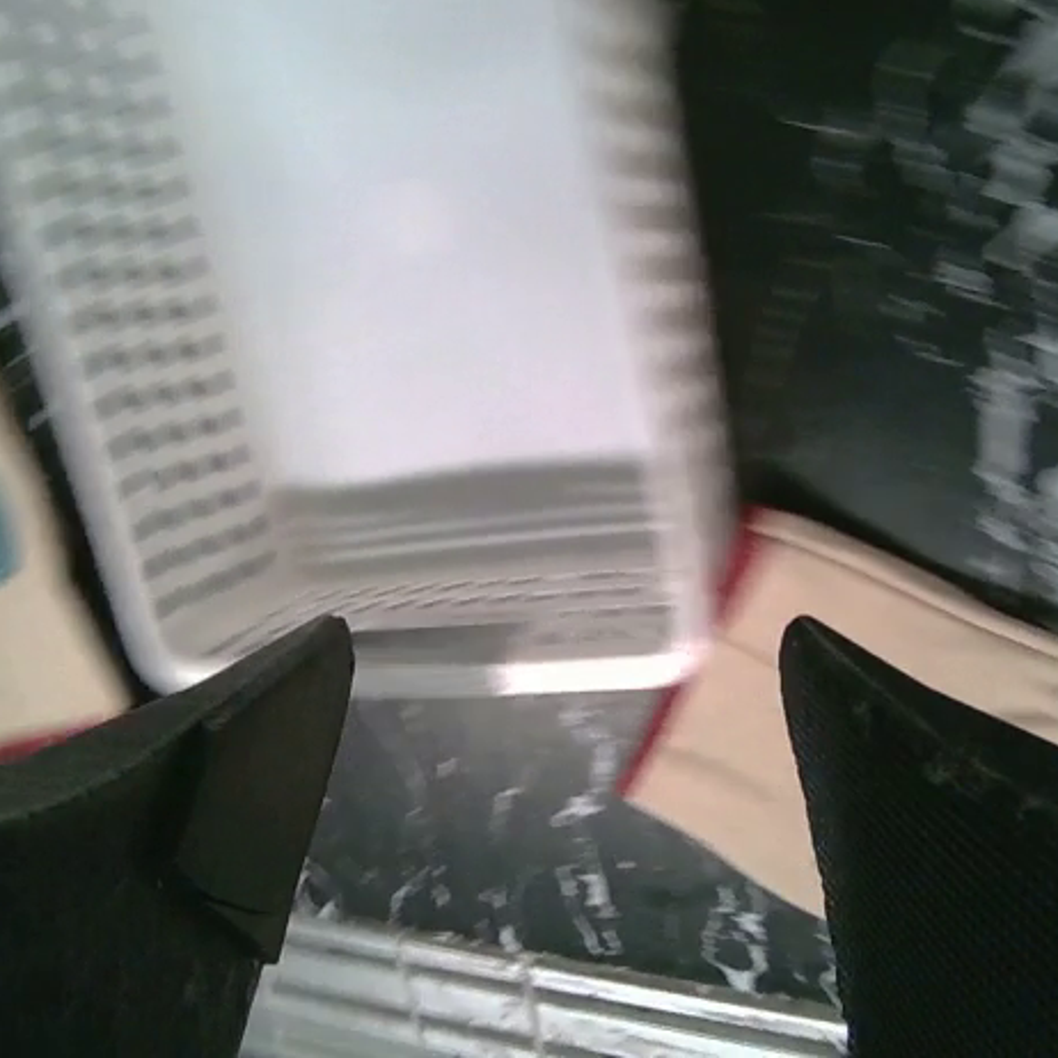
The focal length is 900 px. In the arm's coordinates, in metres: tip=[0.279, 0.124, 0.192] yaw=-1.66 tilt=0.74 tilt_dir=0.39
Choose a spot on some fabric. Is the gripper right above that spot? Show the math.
Fabric: pixel (713, 772)
Where the gripper would land: (773, 471)
Gap right in the image ≈ -0.016 m
Gap up in the image ≈ -0.115 m
Image right, in the arm's axes = (cos(yaw), sin(yaw)) = (cos(-1.66), sin(-1.66)) = (-0.089, -0.996)
Image up, in the arm's axes = (-sin(yaw), cos(yaw)) = (0.996, -0.089)
Move = gap right × image right + gap up × image up = -0.016 × (-0.089, -0.996) + (-0.115) × (0.996, -0.089) = (-0.113, 0.026) m
New position = tip + move = (0.279, 0.124) + (-0.113, 0.026) = (0.166, 0.150) m
Distance to move = √((-0.113)² + 0.026²) = 0.116 m
Lined up (within 0.02 m)? 0.116 ≥ 0.02, so no
